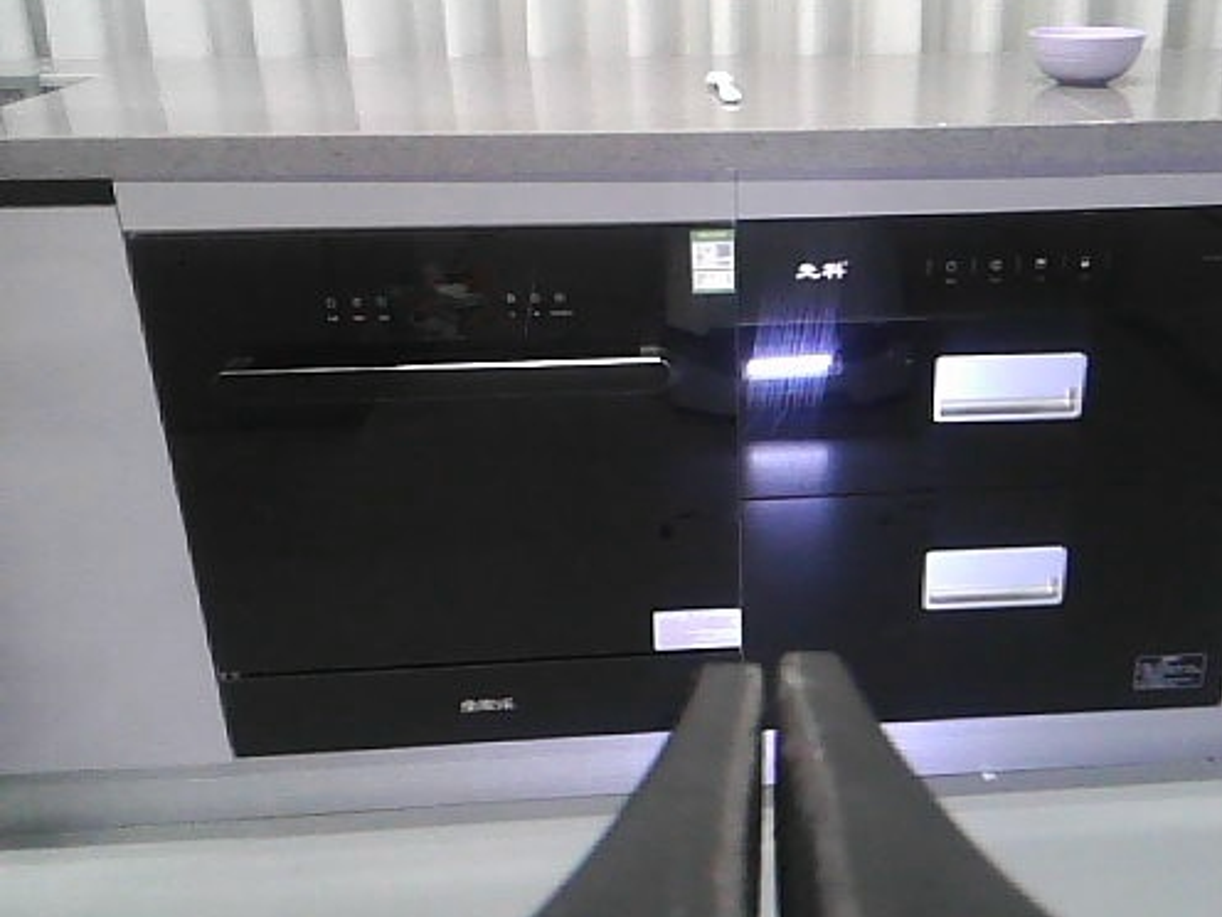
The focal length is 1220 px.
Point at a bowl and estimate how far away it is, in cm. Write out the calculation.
Position in the image: (1087, 55)
Edge pixels: (1035, 56), (1134, 56)
Apparent size = 1134 - 1035 = 99 px
Real size: about 10.8 cm
Depth = focal length * real size / apparent size = 1220 * 10.8 / 99 = 133.1 cm
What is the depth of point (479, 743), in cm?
142.1
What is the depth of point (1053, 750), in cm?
150.9
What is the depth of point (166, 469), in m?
1.24
